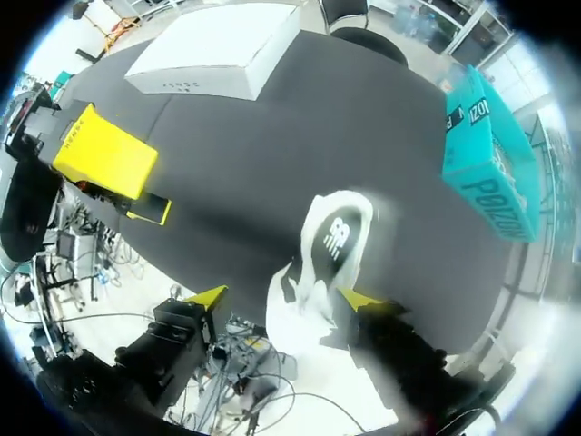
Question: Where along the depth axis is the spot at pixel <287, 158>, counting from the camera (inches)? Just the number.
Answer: 13

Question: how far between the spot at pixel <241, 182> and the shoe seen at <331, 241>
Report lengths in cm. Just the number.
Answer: 19

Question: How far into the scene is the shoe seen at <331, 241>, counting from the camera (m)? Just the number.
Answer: 0.27

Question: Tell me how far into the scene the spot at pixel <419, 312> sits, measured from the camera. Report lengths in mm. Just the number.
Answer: 315

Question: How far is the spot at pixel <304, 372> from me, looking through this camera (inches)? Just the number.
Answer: 42

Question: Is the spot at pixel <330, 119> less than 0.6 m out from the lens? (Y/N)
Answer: Y

